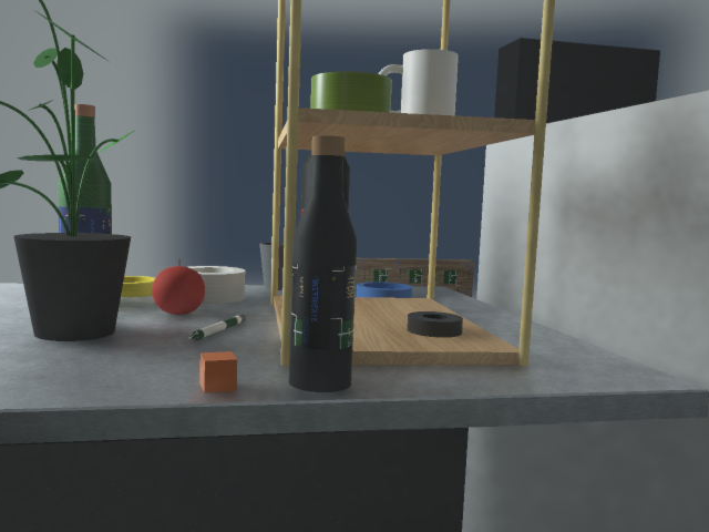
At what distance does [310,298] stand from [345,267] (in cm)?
4.2

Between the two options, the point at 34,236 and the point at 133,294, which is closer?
the point at 34,236

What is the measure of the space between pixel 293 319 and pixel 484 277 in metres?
0.80

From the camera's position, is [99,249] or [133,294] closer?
[99,249]

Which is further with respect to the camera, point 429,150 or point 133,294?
point 133,294

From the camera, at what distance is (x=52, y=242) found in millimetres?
663

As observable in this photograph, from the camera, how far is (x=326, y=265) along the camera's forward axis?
0.54 metres

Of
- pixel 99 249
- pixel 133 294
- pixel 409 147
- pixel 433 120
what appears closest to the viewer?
pixel 433 120

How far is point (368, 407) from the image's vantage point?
21.44 inches

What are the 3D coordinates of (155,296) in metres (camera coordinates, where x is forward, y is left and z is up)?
(0.854, 0.281, -0.043)

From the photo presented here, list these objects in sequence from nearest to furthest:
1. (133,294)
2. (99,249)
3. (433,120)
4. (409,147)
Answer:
(433,120)
(99,249)
(409,147)
(133,294)

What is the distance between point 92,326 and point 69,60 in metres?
0.30

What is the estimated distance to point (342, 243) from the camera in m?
0.55

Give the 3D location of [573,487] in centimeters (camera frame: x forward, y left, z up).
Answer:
(98.5, -34.4, -34.8)

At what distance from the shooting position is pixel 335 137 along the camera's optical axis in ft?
1.80

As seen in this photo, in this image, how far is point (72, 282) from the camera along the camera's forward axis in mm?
680

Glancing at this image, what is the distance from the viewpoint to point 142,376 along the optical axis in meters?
0.58

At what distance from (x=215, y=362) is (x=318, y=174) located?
192mm

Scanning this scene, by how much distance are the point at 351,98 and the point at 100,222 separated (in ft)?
1.49

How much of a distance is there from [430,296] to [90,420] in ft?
2.12

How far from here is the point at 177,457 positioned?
7.235 feet

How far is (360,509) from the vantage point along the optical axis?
1.91 metres

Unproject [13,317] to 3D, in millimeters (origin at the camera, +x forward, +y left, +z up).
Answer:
(810, 463, -70)
